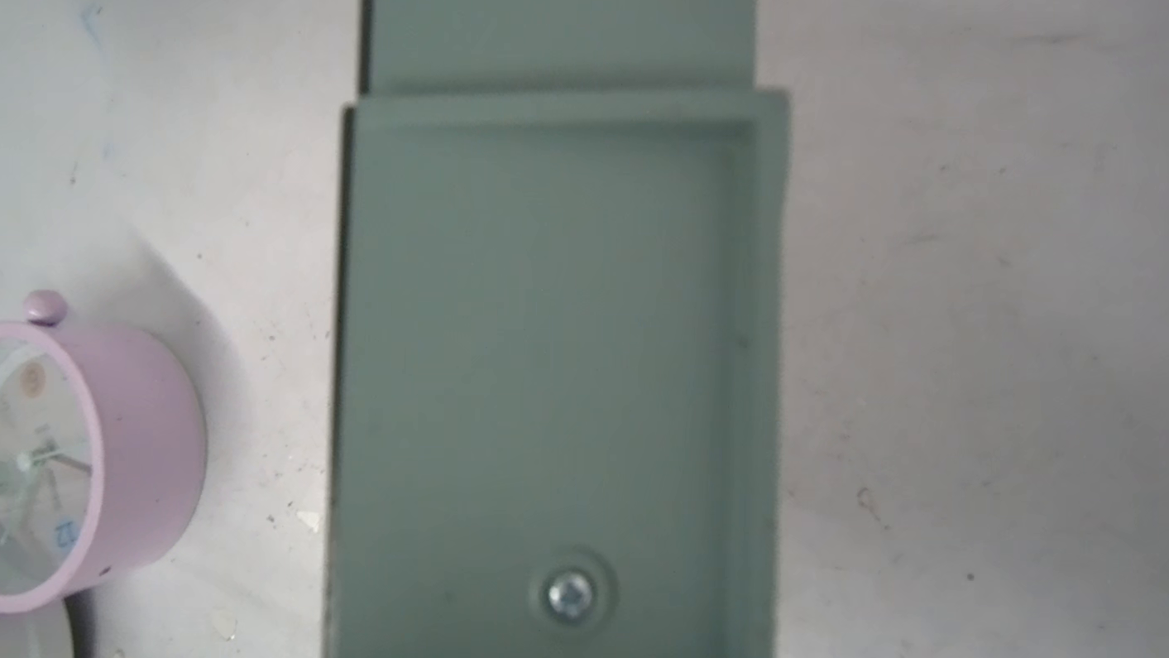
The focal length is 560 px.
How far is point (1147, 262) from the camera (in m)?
0.129
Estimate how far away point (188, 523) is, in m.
0.185
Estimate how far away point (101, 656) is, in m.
0.190
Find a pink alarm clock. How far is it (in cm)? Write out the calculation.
Pixel: (62, 426)
Edges: (0, 322), (110, 578)
Apparent span = sqrt((110 - 0)^2 + (578 - 322)^2) = 279 px
Real span: about 7.9 cm
Depth = focal length * real span / apparent span = 560 * 7.9 / 279 = 15.9 cm
